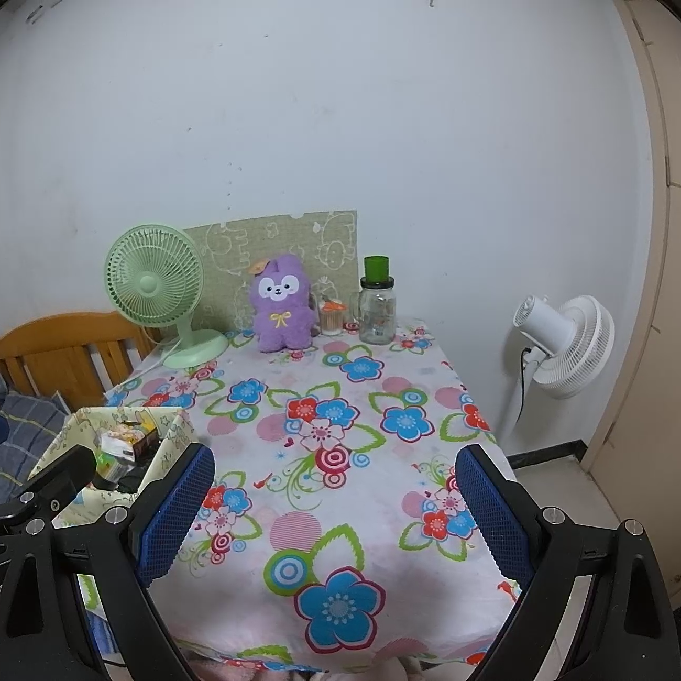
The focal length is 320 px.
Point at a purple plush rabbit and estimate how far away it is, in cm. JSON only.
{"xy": [279, 294], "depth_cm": 68.6}
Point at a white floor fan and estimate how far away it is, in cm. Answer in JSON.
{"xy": [570, 337], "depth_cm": 64.4}
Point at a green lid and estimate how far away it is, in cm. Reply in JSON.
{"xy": [375, 263], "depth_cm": 63.1}
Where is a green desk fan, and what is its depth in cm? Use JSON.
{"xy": [154, 265], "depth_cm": 52.3}
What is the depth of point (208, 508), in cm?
34.9
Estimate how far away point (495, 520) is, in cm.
7.7
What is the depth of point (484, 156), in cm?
62.4
